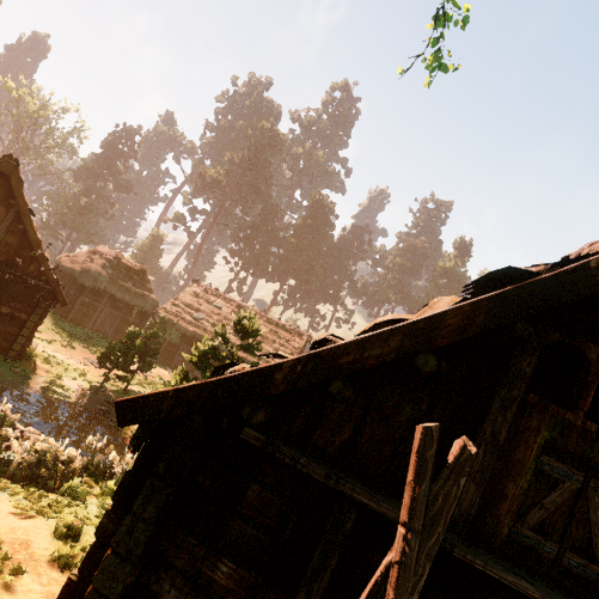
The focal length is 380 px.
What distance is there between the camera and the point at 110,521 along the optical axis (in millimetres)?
3918

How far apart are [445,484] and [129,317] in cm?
3407

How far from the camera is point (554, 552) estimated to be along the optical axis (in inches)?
153

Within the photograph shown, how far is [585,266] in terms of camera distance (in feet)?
12.8

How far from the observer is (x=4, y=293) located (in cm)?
1585

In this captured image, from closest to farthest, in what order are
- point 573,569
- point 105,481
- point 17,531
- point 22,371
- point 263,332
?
point 573,569, point 17,531, point 105,481, point 22,371, point 263,332

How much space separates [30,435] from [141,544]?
33.1 ft

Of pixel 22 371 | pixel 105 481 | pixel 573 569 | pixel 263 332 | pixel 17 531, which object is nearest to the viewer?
pixel 573 569

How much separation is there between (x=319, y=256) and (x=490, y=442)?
58.9 metres

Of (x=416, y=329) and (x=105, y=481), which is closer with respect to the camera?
(x=416, y=329)

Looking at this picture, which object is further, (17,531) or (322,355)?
(17,531)

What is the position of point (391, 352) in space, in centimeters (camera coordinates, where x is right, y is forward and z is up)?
(93, 386, -53)

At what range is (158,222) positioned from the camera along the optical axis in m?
78.8

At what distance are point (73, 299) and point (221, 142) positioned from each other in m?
53.1

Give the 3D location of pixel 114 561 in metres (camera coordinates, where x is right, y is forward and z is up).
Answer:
(-1.75, 3.57, -2.47)

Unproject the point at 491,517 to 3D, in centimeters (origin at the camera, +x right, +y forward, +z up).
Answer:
(200, 397, -226)

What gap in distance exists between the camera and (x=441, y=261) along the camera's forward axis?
67.6 metres

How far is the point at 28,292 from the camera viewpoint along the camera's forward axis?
17.4m

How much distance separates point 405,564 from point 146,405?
3288 mm

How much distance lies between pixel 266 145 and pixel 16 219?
171ft

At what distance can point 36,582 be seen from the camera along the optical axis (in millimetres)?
5536

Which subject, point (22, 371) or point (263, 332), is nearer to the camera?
point (22, 371)

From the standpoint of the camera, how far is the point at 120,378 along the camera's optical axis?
18314mm
